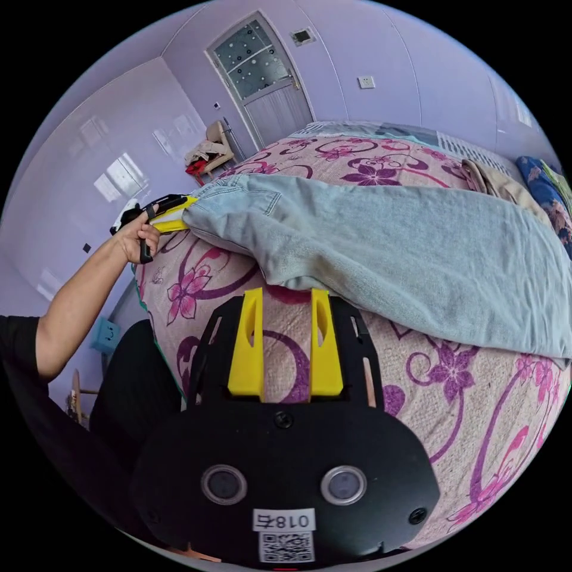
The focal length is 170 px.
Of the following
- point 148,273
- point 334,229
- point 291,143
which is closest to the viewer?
point 334,229

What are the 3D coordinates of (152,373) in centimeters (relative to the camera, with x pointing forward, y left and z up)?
(24.5, 25.7, -15.8)

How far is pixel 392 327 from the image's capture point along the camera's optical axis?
0.157 metres

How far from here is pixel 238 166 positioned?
609 mm

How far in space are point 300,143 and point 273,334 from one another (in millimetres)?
824

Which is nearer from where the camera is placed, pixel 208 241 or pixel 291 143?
pixel 208 241

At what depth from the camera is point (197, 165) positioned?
1420 millimetres

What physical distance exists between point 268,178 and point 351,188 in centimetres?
18.6

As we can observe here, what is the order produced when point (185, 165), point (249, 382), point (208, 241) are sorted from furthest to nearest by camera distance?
point (185, 165) → point (208, 241) → point (249, 382)

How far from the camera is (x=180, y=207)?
29.2 cm

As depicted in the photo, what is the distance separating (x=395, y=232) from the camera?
19.6 cm

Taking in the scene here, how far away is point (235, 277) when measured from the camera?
10.00 inches

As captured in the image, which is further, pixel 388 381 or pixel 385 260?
pixel 385 260

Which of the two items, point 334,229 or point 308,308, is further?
point 334,229

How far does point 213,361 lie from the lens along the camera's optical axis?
0.069 metres

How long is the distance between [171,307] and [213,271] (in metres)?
0.109

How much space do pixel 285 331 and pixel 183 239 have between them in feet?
1.226

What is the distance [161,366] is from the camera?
0.263 m

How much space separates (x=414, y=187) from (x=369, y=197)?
8.9 centimetres

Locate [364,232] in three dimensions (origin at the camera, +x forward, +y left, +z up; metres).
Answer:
(0.214, -0.112, 0.083)

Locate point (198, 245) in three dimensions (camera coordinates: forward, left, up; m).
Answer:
(0.341, 0.193, 0.103)

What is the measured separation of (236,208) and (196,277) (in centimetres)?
15.5

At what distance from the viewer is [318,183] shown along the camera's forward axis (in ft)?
0.928
